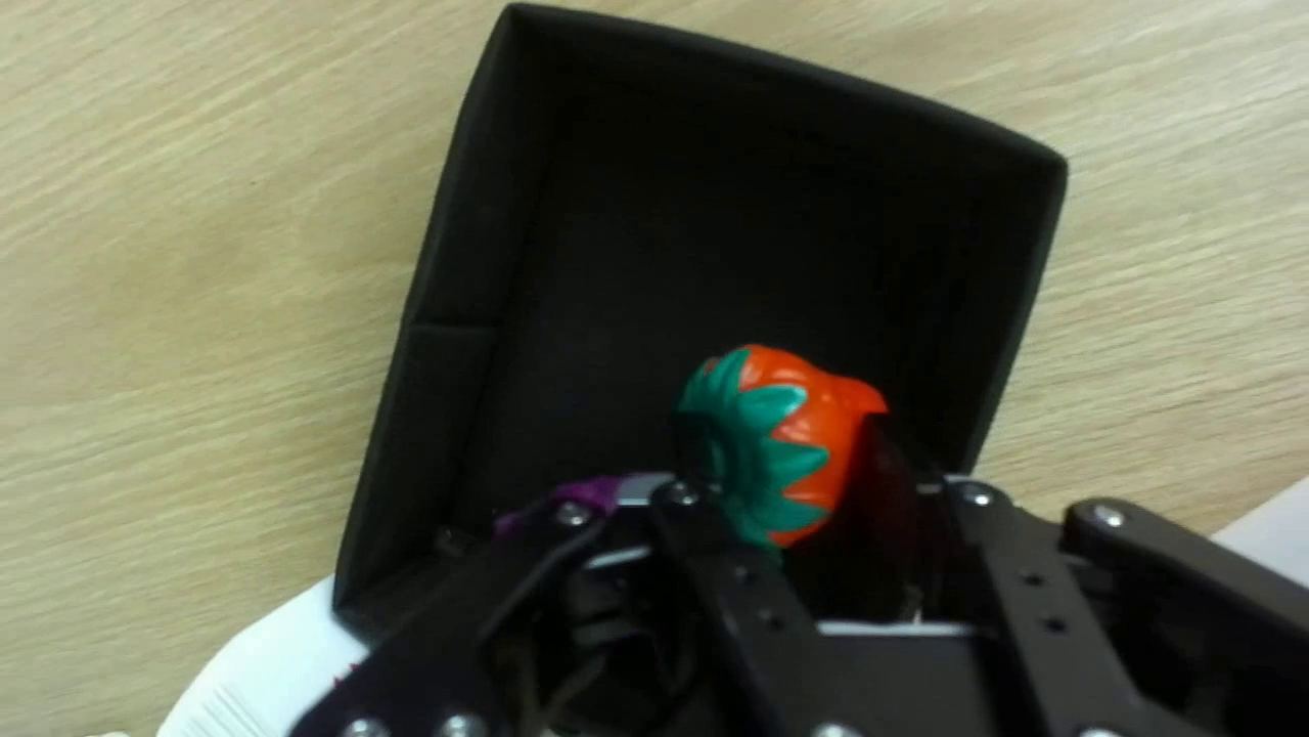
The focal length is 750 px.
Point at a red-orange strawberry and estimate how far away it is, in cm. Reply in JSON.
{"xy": [799, 409], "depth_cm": 15.1}
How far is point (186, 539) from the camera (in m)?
0.275
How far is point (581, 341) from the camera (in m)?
0.241
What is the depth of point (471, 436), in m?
0.248
